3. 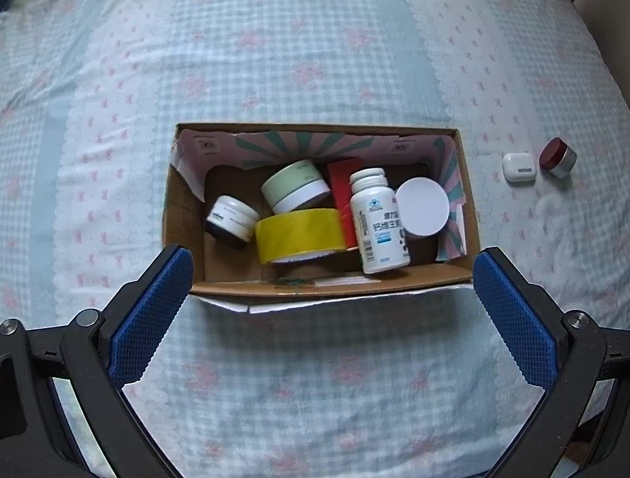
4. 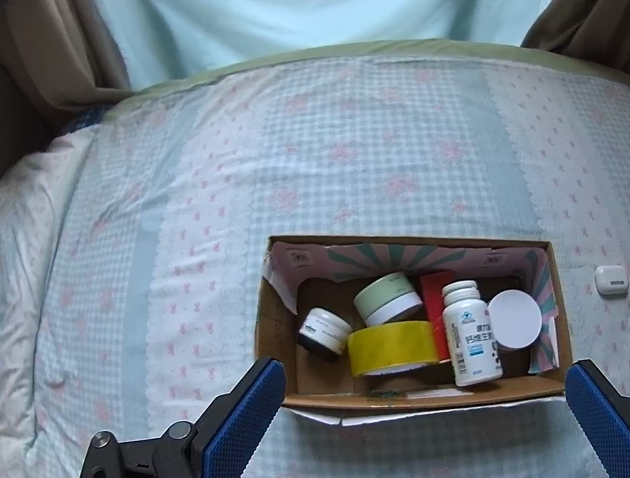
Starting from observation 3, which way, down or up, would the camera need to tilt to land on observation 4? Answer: up
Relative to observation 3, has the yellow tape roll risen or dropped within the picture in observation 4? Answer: dropped
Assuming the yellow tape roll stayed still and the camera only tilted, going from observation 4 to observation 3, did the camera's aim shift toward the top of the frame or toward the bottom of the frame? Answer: toward the bottom of the frame
